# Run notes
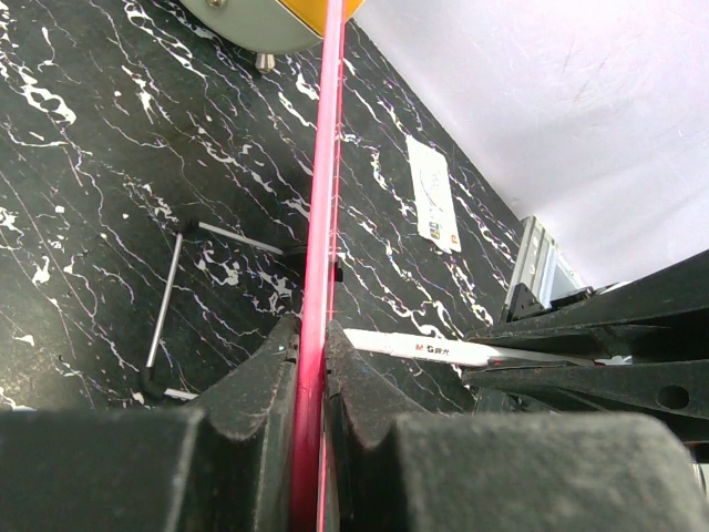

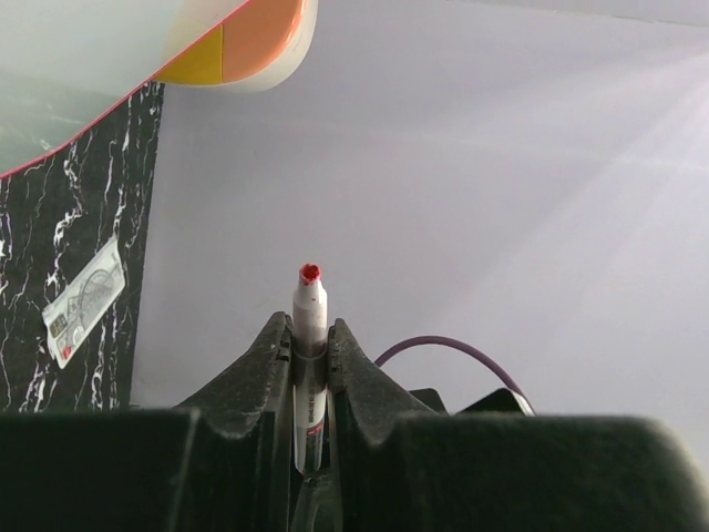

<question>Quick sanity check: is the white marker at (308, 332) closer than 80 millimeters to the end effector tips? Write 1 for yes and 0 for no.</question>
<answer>1</answer>
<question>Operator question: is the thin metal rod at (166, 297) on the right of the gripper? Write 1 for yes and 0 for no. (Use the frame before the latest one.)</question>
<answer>0</answer>
